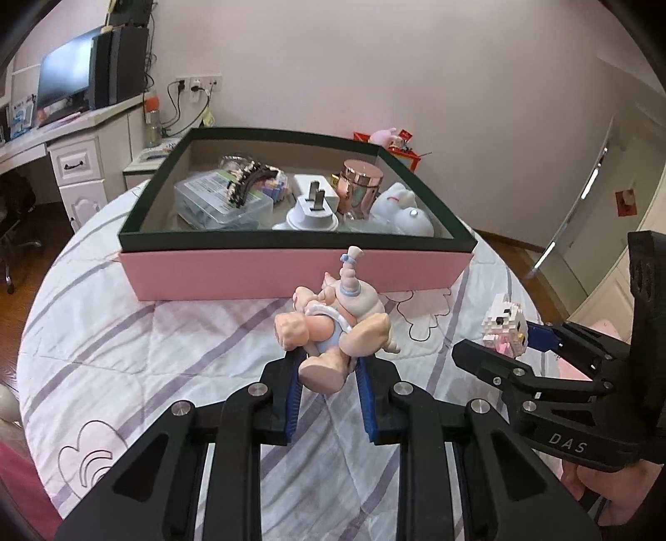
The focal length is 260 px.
sensor-to-striped quilt @ (146, 346) distance ... 12.9 centimetres
deeper of the small baby doll @ (345, 308) and the pink box @ (291, 266) ... The pink box
3D dist the striped quilt @ (146, 346) to the white plug @ (311, 207) ... 14.4 centimetres
the copper jar @ (359, 187)–the black hair clip @ (244, 188) distance ... 11.8 centimetres
the spot at (163, 321) → the spot at (432, 215) length ... 26.7 centimetres
